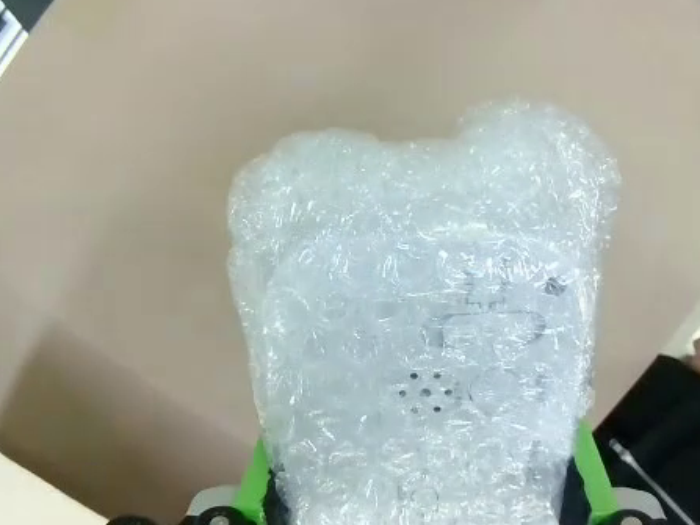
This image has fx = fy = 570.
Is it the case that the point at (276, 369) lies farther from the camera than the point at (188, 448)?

No

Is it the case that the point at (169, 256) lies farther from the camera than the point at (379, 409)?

Yes

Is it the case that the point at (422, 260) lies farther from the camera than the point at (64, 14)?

No

